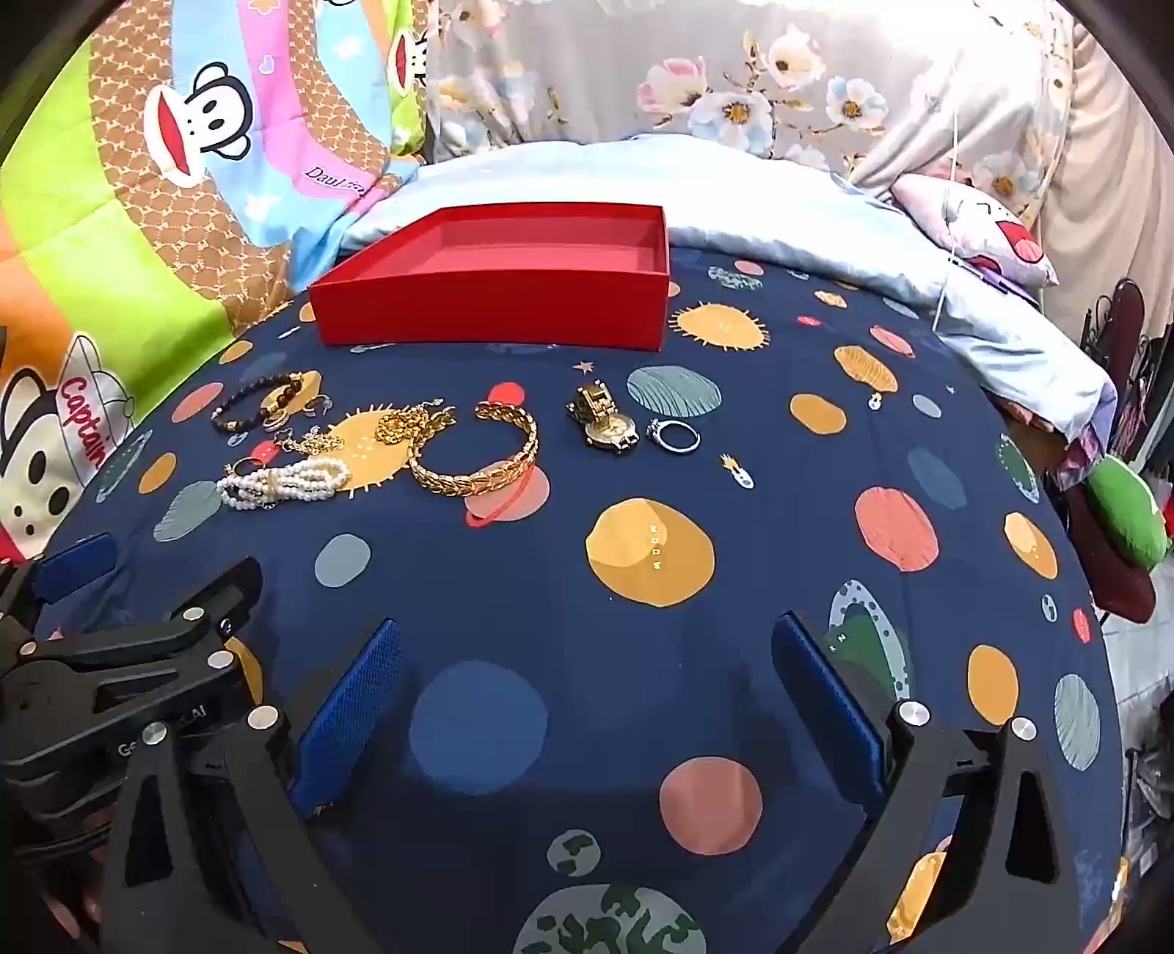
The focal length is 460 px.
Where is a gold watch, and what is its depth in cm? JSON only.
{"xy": [609, 428], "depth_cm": 20.4}
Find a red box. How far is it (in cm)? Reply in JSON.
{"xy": [519, 273], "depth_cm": 23.0}
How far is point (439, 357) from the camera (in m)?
0.256
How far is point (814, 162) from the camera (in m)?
0.849
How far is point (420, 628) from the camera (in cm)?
14.0
